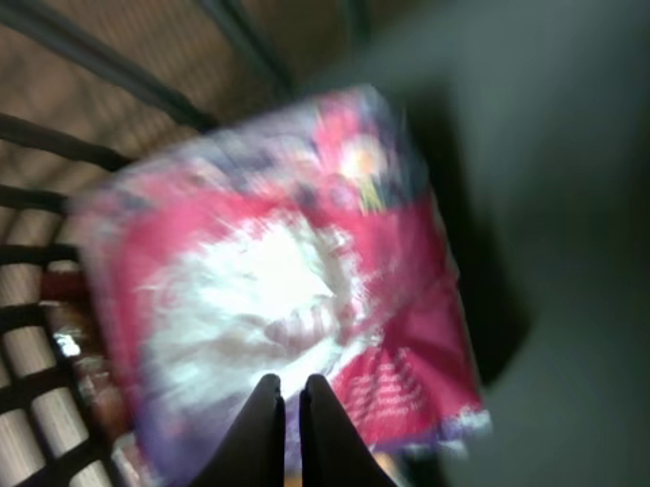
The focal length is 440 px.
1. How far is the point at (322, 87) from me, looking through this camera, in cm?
19.3cm
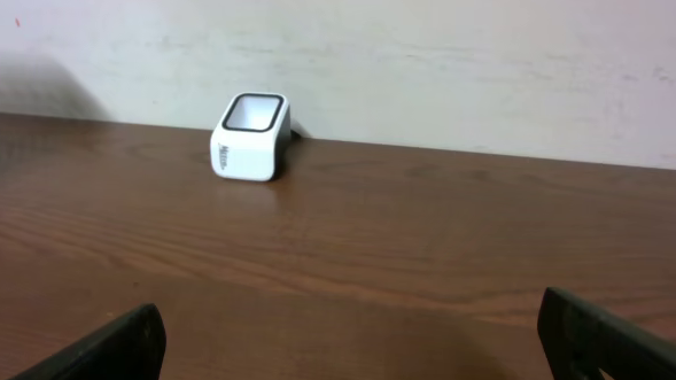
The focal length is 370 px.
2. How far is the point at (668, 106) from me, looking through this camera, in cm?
51.7cm
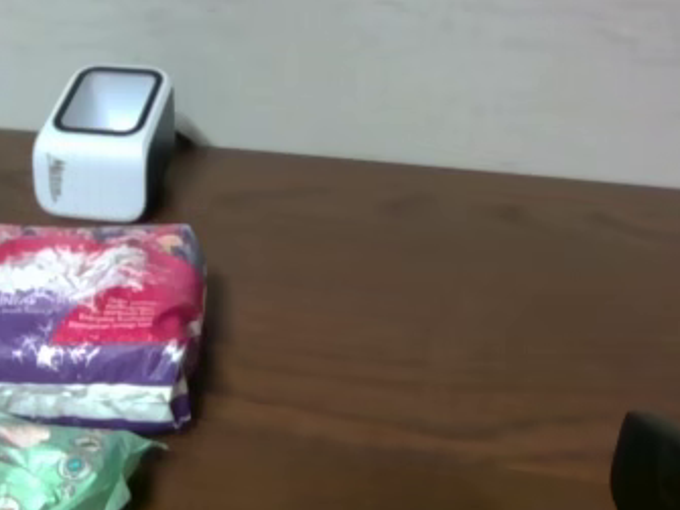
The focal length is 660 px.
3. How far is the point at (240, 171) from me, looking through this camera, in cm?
58.6cm
